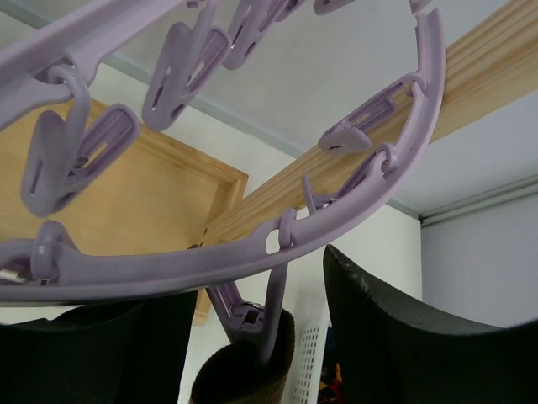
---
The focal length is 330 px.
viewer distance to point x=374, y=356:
77 millimeters
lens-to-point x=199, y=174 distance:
534 millimeters
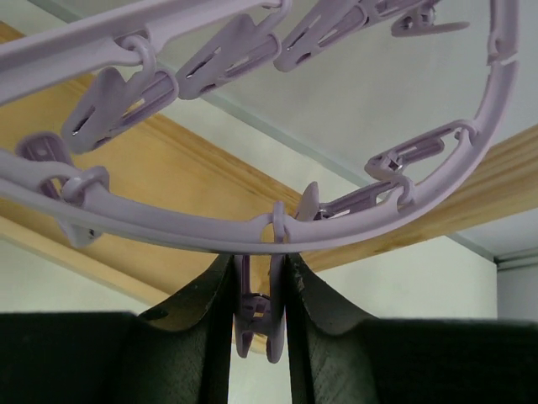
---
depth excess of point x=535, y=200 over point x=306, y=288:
81 millimeters
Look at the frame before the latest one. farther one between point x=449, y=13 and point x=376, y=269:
point x=376, y=269
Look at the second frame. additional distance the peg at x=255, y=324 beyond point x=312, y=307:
45 millimeters
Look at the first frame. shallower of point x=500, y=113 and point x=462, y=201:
point x=500, y=113
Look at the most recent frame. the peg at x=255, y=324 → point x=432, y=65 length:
440 millimeters
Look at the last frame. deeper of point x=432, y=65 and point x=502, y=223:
point x=502, y=223
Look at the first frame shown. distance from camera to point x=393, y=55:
460 millimeters
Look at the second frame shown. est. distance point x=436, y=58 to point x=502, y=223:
419 millimeters
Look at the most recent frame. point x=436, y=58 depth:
421 millimeters
